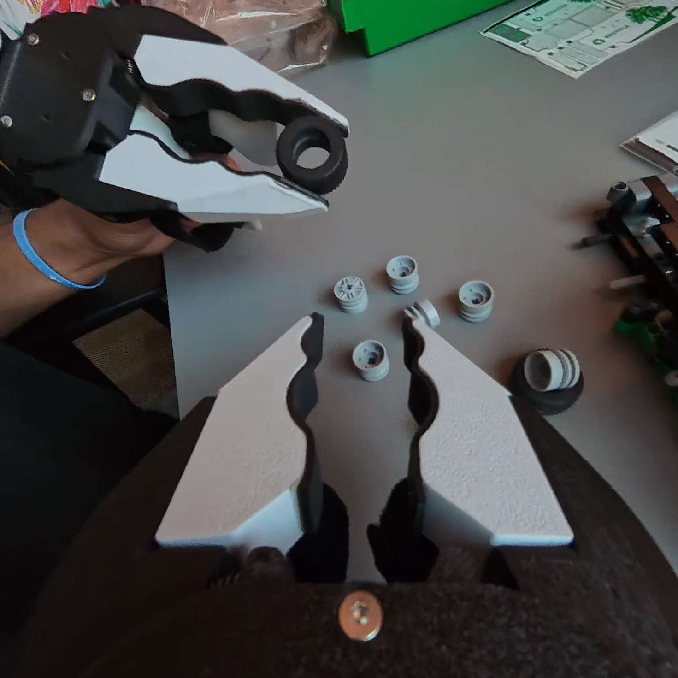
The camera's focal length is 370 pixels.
Behind the surface at (638, 554), at a greater camera distance, sits the surface at (509, 42), by 274 millimeters.
The depth of the surface at (223, 340) is 240 millimeters.
The estimated depth of the surface at (16, 501) from the camera is 189 millimeters.
